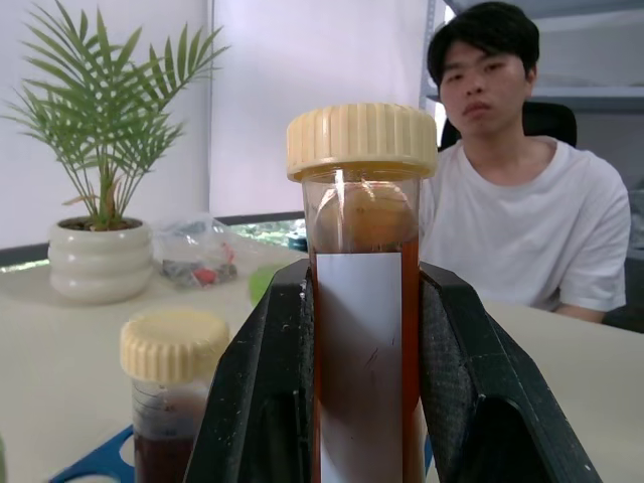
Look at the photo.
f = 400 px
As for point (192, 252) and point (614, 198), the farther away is point (614, 198).
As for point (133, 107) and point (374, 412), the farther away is point (133, 107).
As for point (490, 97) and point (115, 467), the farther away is point (490, 97).
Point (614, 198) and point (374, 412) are 32.2 inches apart.
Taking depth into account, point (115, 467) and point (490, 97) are 31.2 inches apart.
